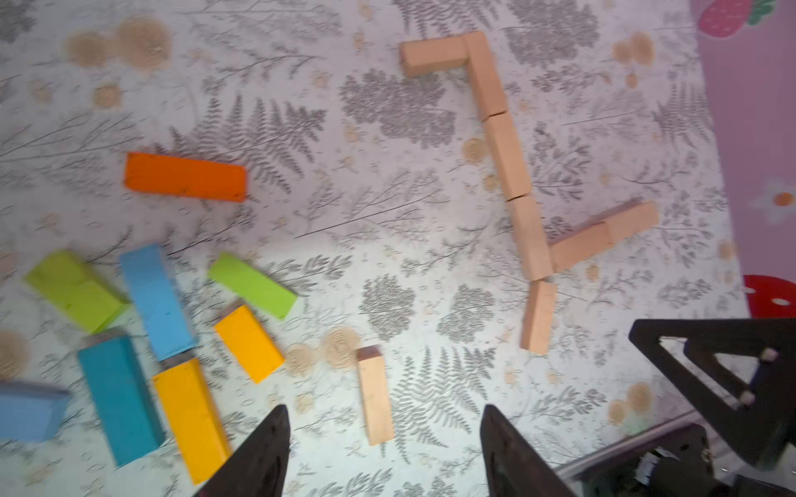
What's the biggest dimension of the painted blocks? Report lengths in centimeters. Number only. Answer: 8.6
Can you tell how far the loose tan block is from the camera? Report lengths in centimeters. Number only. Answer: 26.2
